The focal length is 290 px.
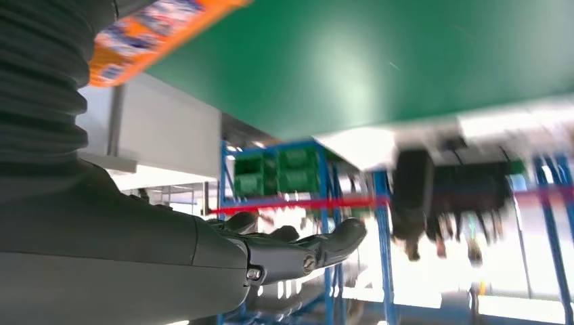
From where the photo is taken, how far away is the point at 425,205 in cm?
89.9

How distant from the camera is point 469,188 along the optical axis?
4.881 feet

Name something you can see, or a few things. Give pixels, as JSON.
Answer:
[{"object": "orange bottle label", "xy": [149, 34]}]
